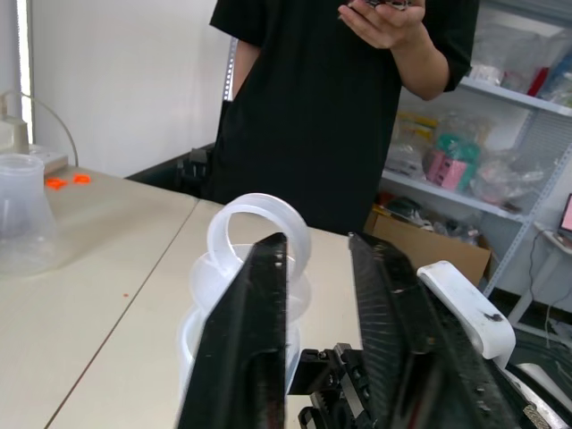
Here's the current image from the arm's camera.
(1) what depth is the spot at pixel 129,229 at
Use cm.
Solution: approximately 55.7 centimeters
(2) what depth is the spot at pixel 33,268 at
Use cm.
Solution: approximately 41.9 centimeters
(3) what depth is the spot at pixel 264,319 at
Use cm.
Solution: approximately 6.7 centimeters
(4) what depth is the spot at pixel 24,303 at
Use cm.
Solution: approximately 37.5 centimeters
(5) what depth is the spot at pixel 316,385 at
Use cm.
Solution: approximately 17.5 centimeters
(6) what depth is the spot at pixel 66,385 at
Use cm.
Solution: approximately 30.9 centimeters
